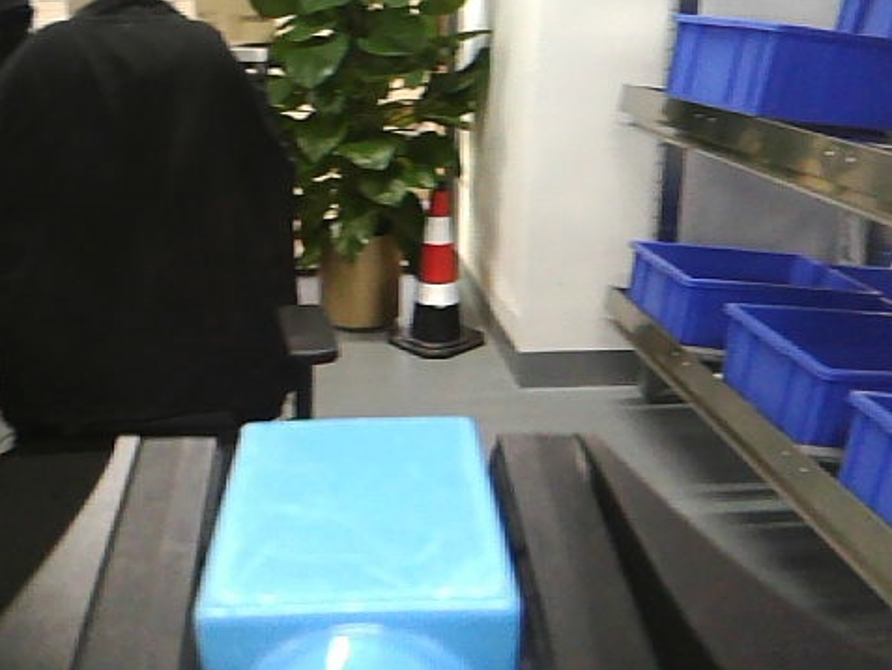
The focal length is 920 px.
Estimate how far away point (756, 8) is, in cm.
229.8
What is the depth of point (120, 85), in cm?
152.1
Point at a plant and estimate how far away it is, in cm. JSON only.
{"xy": [373, 94], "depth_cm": 282.2}
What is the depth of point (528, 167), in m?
2.484
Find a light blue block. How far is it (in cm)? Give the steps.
Position in the image: (359, 582)
Edge pixels: (204, 574), (513, 574)
Span in the image = 513 − 204 = 309 px
Actual span ≈ 2.8 cm
Distance = focal length × actual span ÷ span in the image = 920 × 2.8 ÷ 309 = 8.3 cm
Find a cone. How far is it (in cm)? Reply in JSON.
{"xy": [438, 334], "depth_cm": 287.7}
